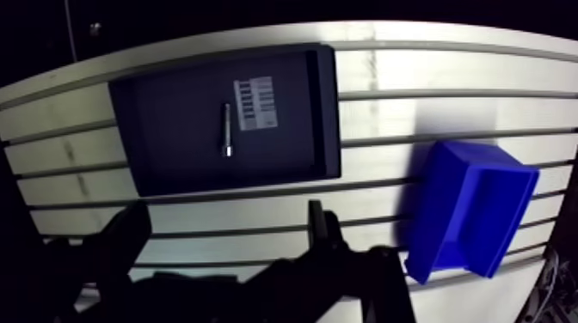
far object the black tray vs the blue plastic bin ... blue plastic bin
